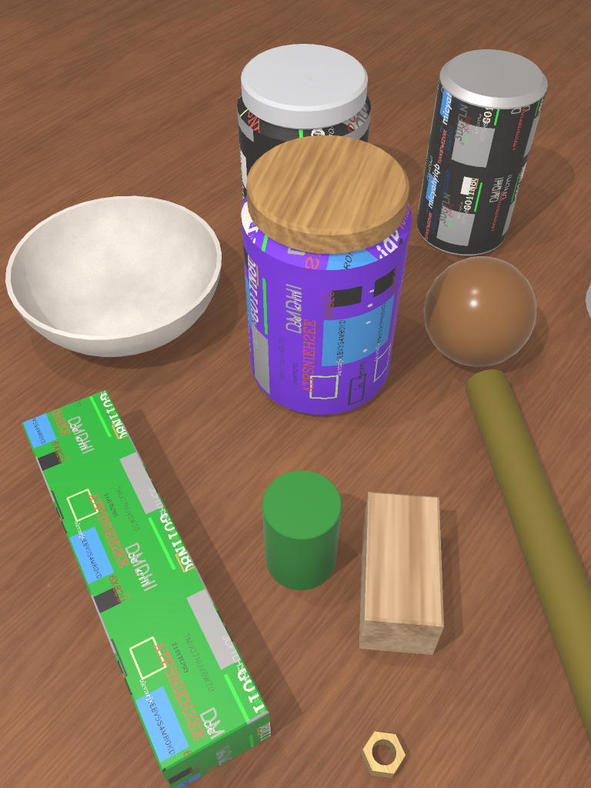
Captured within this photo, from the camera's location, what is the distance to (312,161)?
0.38 metres

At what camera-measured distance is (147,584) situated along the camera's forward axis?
0.34m

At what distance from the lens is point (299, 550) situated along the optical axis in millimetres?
350

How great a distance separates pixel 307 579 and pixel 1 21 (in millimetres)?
680

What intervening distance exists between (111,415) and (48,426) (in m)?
0.03

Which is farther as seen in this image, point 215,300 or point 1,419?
point 215,300

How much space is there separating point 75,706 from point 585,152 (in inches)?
21.90

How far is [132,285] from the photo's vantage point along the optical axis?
517 millimetres

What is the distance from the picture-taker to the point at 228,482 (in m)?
0.42

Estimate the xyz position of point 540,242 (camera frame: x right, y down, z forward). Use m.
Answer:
(0.179, -0.110, 0.553)

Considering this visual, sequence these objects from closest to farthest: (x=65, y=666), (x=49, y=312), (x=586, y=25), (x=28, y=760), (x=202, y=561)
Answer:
(x=28, y=760)
(x=65, y=666)
(x=202, y=561)
(x=49, y=312)
(x=586, y=25)

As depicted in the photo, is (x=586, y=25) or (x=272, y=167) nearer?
(x=272, y=167)

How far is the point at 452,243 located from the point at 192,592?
1.031 ft

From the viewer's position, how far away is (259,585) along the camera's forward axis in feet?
1.26

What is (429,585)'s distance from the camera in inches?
13.61

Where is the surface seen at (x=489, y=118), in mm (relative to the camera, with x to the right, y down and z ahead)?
(117, -166, 455)

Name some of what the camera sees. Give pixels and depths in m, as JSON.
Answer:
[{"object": "can", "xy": [479, 149], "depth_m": 0.472}, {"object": "jar", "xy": [324, 270], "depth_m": 0.358}]

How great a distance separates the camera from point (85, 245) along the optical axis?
0.52m
